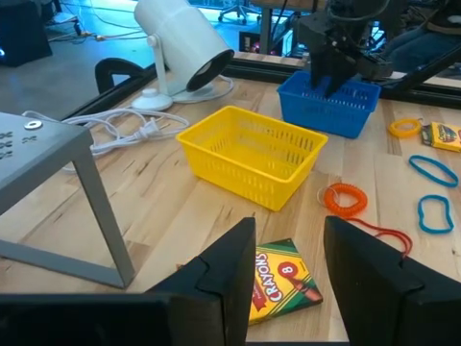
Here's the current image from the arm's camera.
<question>To move the blue bin at (336, 114) off the picture by the shortest route, should it be slid right or left?</question>
<answer>right</answer>
<question>Cutting the print down the middle and keeping only the right piece, would you still have most of the blue bin at (336, 114)?</question>
<answer>yes</answer>
